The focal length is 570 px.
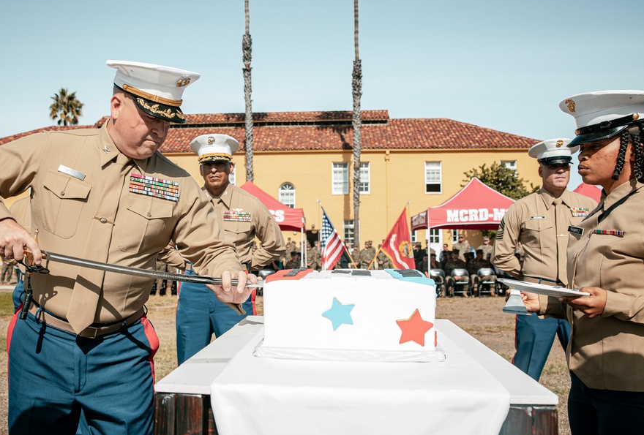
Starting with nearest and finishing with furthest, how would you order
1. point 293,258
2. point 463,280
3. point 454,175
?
point 463,280
point 293,258
point 454,175

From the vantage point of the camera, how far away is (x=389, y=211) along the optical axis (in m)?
36.0

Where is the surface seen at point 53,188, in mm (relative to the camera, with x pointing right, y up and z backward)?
(-1225, 134, -2582)

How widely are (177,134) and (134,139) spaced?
38149mm

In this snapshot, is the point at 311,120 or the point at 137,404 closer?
the point at 137,404

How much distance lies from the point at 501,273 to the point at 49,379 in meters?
16.4

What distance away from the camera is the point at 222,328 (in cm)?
492

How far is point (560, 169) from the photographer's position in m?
5.18

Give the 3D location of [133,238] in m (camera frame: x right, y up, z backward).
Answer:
(-0.90, -0.10, -2.72)

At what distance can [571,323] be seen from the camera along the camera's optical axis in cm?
273

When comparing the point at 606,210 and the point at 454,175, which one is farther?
the point at 454,175

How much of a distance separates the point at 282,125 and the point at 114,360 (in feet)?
124

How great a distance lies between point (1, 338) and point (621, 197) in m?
9.85

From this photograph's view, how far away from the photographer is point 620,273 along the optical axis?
97.0 inches

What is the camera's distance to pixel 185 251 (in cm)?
306

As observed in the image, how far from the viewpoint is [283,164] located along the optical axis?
1421 inches

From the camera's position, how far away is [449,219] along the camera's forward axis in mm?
15719

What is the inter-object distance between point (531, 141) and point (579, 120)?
36016 millimetres

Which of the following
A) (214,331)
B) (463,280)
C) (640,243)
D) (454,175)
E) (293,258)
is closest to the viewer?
(640,243)

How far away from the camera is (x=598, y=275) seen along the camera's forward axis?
2.53 meters

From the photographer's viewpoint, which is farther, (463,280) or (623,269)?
(463,280)

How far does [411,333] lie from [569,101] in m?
1.38

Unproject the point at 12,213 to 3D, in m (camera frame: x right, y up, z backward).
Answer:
(-1.53, 0.02, -2.80)
